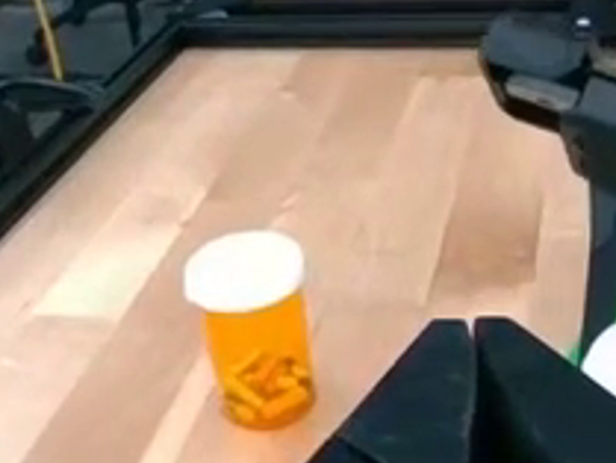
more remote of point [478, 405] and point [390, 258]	Point [390, 258]
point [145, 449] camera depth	38cm
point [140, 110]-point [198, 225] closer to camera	Point [198, 225]
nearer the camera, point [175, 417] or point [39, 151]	Point [175, 417]
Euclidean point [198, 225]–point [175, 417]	15cm
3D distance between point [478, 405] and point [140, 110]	59cm
